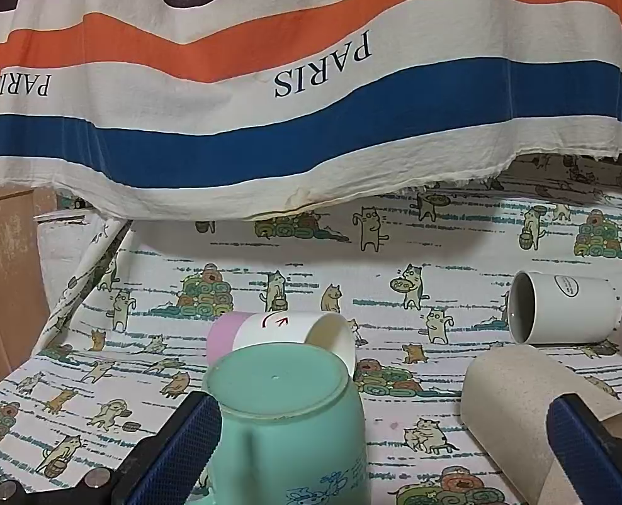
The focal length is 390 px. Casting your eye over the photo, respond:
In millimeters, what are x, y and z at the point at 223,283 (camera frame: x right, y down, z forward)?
(-106, 36, 459)

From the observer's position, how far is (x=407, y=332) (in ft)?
1.346

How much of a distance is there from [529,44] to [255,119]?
0.315 m

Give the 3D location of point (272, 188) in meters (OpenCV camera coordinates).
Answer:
(-0.039, -0.063, 0.381)

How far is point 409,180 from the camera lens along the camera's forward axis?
0.333m

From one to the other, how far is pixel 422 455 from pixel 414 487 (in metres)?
0.032

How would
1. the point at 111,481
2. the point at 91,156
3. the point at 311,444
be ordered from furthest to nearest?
the point at 91,156 > the point at 311,444 > the point at 111,481

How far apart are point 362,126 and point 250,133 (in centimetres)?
12.9

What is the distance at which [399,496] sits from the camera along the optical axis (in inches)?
7.51

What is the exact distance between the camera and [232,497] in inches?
6.05

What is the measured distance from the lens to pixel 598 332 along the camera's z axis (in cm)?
32.7

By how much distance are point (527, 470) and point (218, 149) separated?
395 mm

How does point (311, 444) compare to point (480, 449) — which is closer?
point (311, 444)

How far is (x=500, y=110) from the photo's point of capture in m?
0.311

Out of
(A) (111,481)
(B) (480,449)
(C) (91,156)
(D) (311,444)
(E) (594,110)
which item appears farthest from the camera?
(C) (91,156)

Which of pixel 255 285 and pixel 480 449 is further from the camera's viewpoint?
pixel 255 285

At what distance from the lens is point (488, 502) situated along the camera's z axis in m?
0.174

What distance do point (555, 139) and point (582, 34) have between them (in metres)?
0.133

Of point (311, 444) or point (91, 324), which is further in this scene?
point (91, 324)

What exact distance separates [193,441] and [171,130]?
14.90 inches

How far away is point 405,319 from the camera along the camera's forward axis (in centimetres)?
42.5

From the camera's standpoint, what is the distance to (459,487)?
190mm

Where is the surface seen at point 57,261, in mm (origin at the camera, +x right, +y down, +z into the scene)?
(-418, 5, 534)
